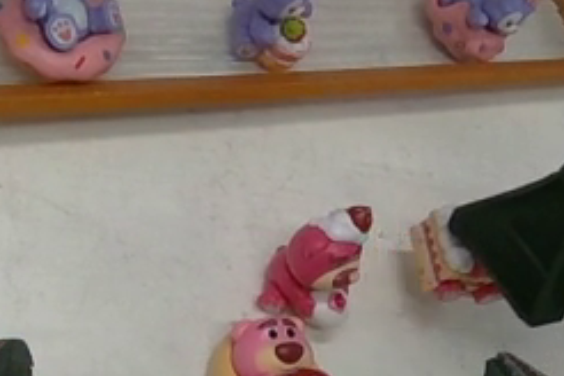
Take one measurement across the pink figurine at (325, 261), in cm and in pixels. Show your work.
True size ≈ 3.8 cm
Edges: (279, 249), (359, 271)
Size in the image = √((359 - 279)² + (271 - 249)²) = 83 px
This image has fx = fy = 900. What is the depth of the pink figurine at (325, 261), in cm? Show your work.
Depth = focal length · true size / size in the image = 900 · 3.8 / 83 = 41.2 cm
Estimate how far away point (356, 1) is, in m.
0.545
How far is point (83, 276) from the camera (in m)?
0.399
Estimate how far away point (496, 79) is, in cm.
54.1
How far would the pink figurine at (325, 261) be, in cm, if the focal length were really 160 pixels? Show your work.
Depth = focal length · true size / size in the image = 160 · 3.8 / 83 = 7.3 cm
